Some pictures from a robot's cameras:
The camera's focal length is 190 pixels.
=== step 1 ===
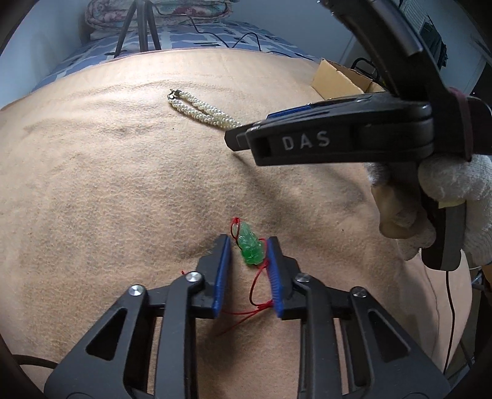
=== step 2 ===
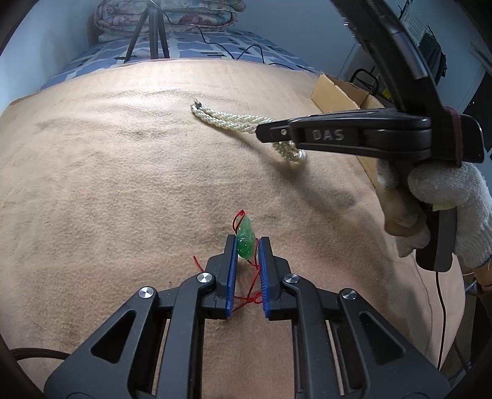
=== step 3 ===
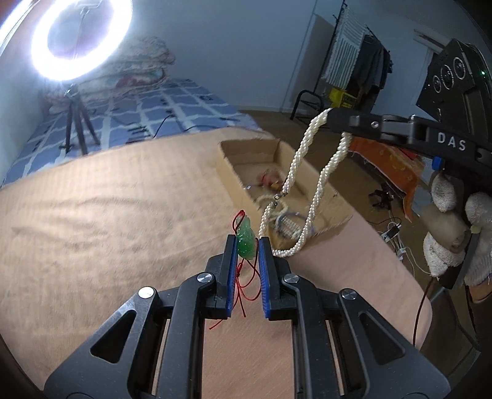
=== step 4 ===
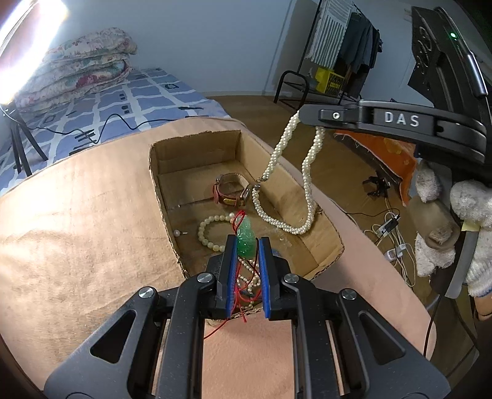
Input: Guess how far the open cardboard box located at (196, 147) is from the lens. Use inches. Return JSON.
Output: {"result_in": 12.1}
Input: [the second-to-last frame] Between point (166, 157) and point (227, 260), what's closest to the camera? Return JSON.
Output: {"result": "point (227, 260)"}
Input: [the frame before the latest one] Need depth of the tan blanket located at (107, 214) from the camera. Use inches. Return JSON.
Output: {"result_in": 10.1}
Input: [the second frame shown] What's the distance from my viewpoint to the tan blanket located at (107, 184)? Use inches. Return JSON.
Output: {"result_in": 5.2}
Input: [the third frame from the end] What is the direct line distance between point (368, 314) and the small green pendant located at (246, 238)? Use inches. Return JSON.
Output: {"result_in": 3.4}
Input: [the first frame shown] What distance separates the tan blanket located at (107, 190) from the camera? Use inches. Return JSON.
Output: {"result_in": 4.5}
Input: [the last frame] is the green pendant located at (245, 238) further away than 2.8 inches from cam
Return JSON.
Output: {"result": true}
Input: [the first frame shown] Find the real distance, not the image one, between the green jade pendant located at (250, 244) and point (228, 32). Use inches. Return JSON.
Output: {"result_in": 31.7}
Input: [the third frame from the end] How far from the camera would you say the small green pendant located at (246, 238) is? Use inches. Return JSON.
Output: {"result_in": 4.7}
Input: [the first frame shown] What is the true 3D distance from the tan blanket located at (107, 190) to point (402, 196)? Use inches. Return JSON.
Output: {"result_in": 7.8}
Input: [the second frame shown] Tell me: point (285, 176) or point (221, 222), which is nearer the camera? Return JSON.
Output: {"result": "point (221, 222)"}
